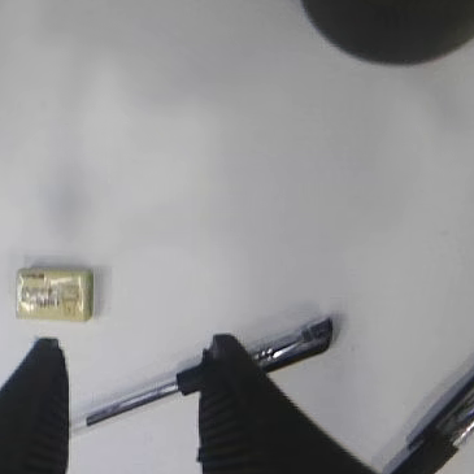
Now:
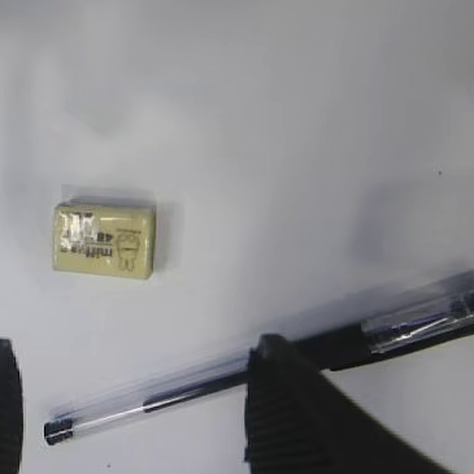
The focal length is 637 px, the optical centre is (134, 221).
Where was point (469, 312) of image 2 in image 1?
[313, 338]
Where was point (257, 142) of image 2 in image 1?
[161, 219]
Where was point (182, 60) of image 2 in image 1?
[105, 164]
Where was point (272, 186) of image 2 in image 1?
[173, 251]
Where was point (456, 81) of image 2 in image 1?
[291, 174]
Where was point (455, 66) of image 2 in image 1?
[289, 164]
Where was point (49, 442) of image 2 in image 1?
hidden
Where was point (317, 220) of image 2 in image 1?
[206, 274]
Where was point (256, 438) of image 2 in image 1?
on the gripper
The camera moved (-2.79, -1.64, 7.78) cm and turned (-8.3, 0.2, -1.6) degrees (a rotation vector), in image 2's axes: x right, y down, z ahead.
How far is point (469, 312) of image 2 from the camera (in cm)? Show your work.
Match in image 1: (313, 338)
Lens distortion: small
Without the rotation = (313, 338) rotated by (8.3, -0.2, 1.6) degrees = (306, 249)
Shift in x = 306 - 469 = -163 px
Pixels from centre = 306 - 134 = 172 px
Depth = (focal length * move right - pixels from centre * move ahead) / shift = (637 * (-2.79) - 172 * 7.78) / (-163) = (-1777.23 - 1338.16) / (-163) = -3115.39 / (-163) = 19.1 cm
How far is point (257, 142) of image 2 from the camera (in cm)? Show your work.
Match in image 1: (161, 219)
Lens distortion: small
Without the rotation = (161, 219) rotated by (8.3, -0.2, 1.6) degrees = (160, 127)
Shift in x = 160 - 257 = -97 px
Pixels from centre = 160 - 134 = 26 px
Depth = (focal length * move right - pixels from centre * move ahead) / shift = (637 * (-2.79) - 26 * 7.78) / (-97) = (-1777.23 - 202.28) / (-97) = -1979.51 / (-97) = 20.4 cm
